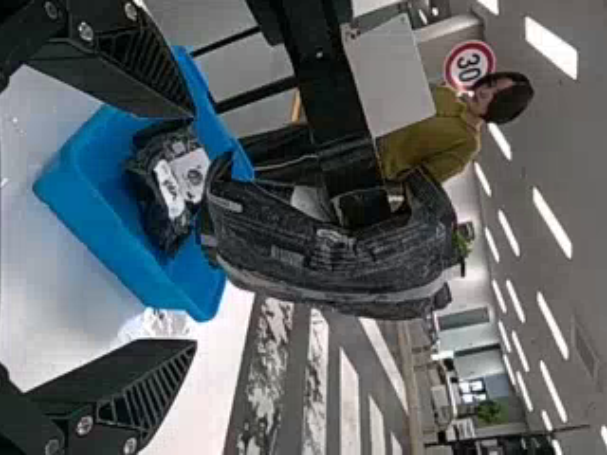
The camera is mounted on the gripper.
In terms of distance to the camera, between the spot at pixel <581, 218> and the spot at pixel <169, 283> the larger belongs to the spot at pixel <581, 218>.
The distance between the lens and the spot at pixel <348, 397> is 12 feet.
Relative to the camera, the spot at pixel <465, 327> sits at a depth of 26 feet.
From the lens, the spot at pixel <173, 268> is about 2 feet away.
